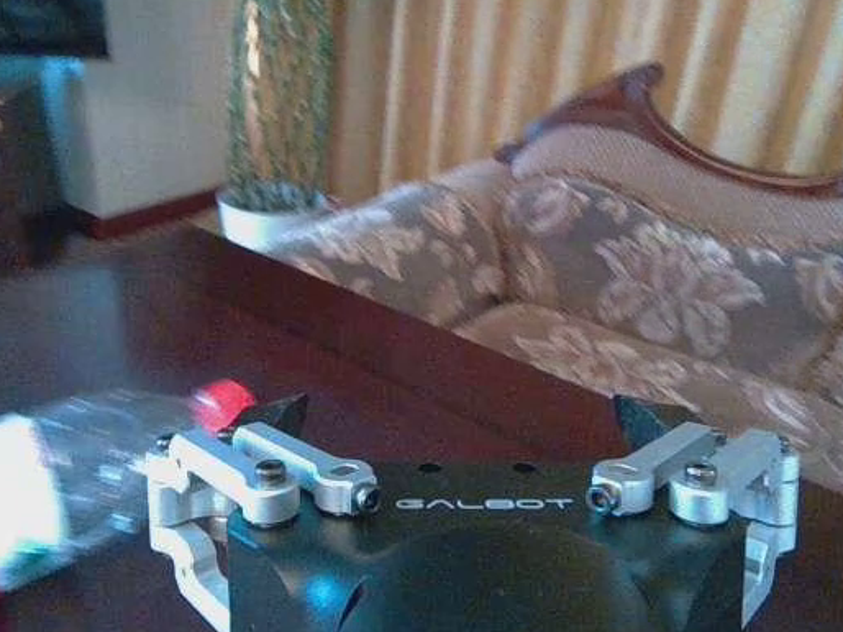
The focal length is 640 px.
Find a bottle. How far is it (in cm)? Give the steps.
Position in the image: (46, 491)
Edges: (39, 407), (97, 547)
Apparent size = √((97 − 39)² + (547 − 407)²) = 152 px
True size ≈ 6.3 cm
Depth = focal length × true size ÷ apparent size = 640 × 6.3 ÷ 152 = 26.5 cm
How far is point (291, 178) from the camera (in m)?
2.092
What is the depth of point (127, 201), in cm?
245.7
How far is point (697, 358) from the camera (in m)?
1.218
